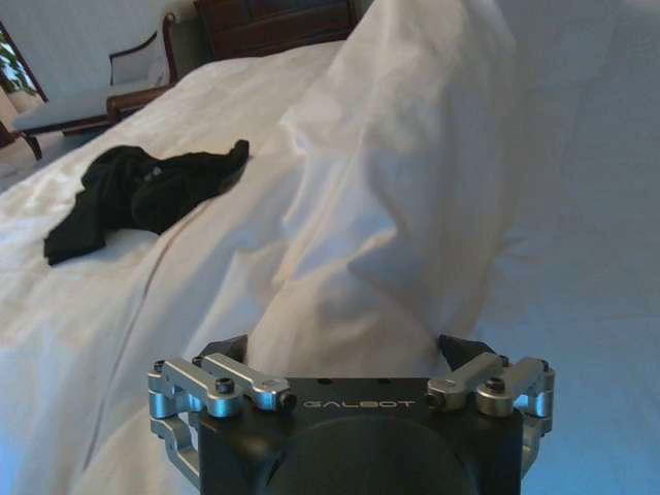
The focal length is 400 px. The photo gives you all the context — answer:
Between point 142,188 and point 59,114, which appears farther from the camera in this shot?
point 59,114

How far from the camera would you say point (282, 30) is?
2988 millimetres

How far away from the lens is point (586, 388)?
300 millimetres

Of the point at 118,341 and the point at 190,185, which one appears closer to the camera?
the point at 118,341

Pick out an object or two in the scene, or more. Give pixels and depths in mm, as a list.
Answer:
- clothes [145, 190]: 576 mm

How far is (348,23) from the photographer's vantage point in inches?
113.22

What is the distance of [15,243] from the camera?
2.038 ft

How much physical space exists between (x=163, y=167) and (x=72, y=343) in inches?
12.84

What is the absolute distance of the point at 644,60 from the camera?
2.634 feet

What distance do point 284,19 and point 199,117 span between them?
232.9 cm

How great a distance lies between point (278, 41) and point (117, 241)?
2.909 metres

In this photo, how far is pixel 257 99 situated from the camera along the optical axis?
1.060 m

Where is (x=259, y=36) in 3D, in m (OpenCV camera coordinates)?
(-0.501, -1.612, 3.037)

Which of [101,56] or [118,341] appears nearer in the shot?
[118,341]

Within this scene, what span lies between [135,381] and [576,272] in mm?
394

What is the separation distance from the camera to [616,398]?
291mm

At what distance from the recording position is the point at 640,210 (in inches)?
17.56

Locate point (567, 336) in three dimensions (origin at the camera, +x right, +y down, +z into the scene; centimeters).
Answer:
(20.2, 7.3, 33.5)
